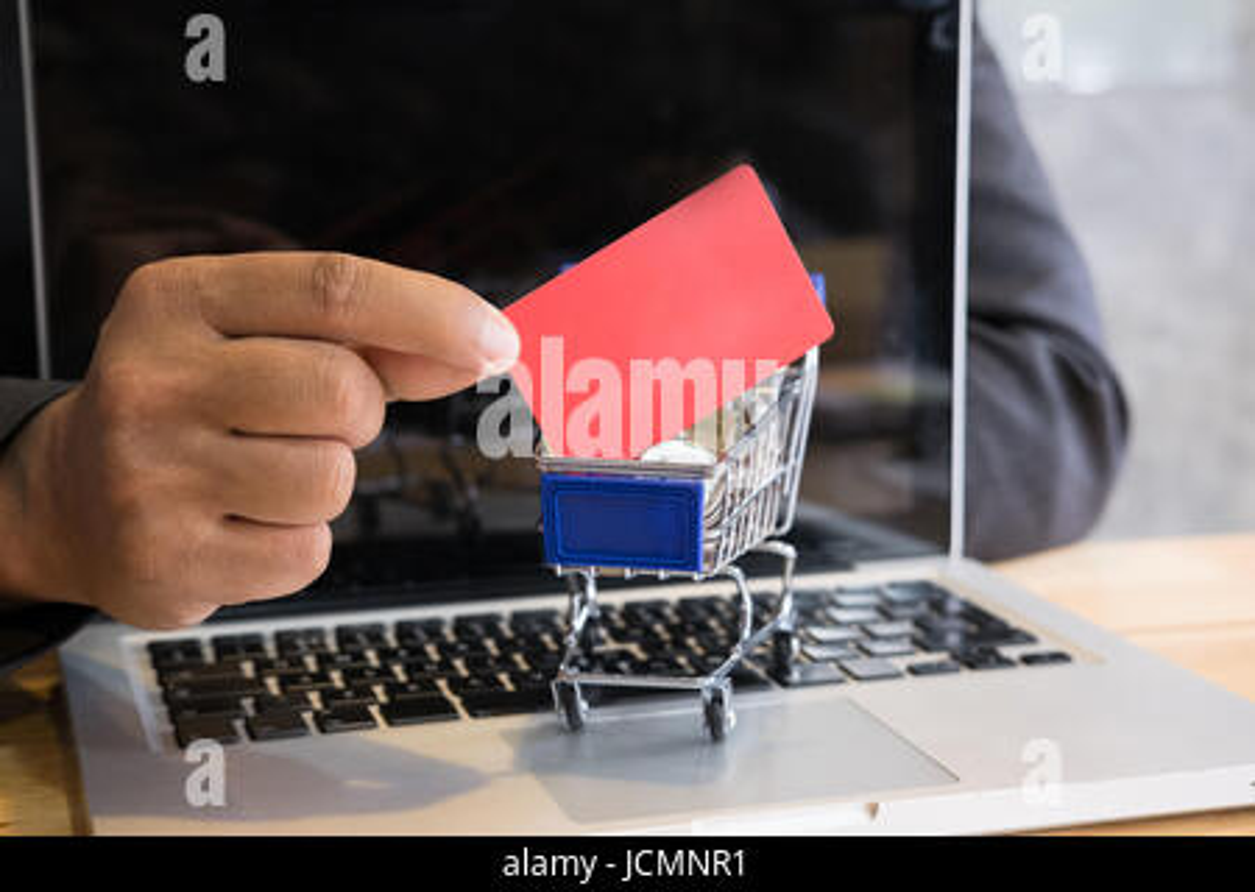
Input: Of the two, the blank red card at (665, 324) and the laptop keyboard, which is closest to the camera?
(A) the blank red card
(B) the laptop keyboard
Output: (A)
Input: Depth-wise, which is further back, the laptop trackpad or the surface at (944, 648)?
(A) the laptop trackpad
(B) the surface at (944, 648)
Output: (B)
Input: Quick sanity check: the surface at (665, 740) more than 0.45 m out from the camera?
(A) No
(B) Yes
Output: (B)
